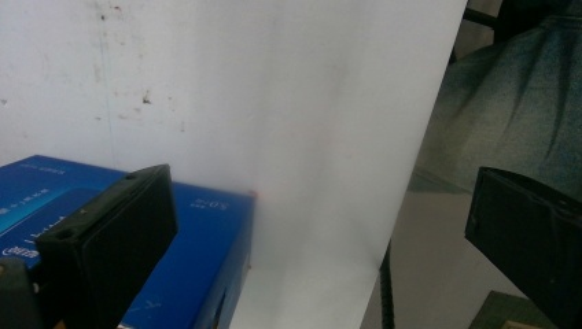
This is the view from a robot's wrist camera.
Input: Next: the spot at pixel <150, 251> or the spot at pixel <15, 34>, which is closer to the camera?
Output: spot at pixel <150, 251>
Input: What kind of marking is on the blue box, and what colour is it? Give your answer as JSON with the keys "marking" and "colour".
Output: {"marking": "printed lettering", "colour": "white"}
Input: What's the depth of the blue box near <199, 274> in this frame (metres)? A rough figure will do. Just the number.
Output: 0.20
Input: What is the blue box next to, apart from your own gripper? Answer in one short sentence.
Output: The blue box is next to a pale, flat surface.
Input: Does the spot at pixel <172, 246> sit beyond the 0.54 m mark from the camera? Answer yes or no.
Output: no
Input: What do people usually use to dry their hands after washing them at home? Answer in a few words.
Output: A hand towel
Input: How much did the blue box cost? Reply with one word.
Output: Unknown
